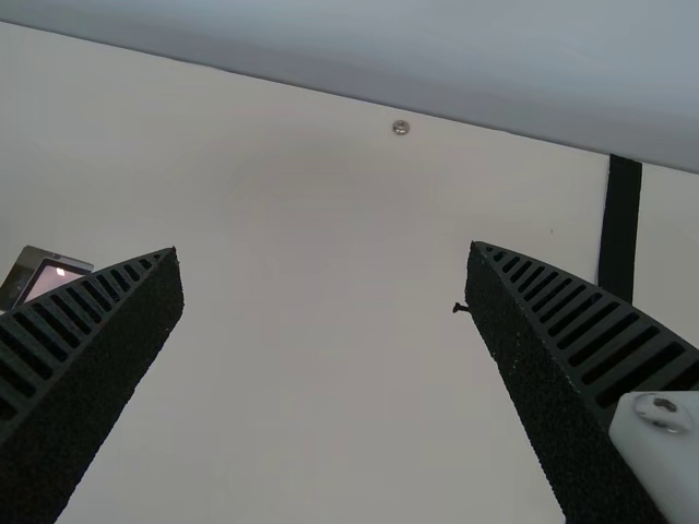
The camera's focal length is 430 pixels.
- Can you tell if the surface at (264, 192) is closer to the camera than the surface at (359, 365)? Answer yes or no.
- no
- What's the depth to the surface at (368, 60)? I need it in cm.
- Roughly 37.1 cm.
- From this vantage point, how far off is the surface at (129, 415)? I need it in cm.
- It's about 28.5 cm away.
